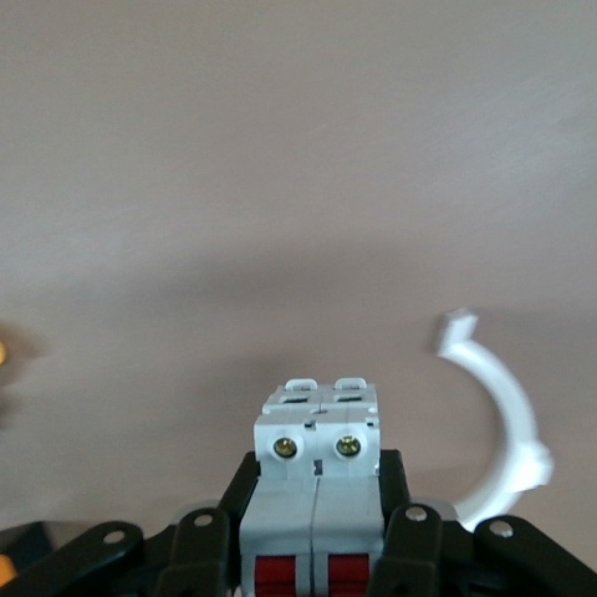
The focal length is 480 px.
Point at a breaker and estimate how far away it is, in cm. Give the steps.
Pixel: (319, 479)
Endpoints: (254, 487), (379, 487)
Apparent size = 379 - 254 = 125 px
Actual size ≈ 3.4 cm
Distance from the camera = focal length · actual size / apparent size = 480 · 3.4 / 125 = 13.1 cm
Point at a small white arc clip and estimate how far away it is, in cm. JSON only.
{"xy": [519, 418], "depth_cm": 27.6}
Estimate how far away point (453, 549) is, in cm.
10.9
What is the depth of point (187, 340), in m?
0.283
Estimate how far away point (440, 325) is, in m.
0.270
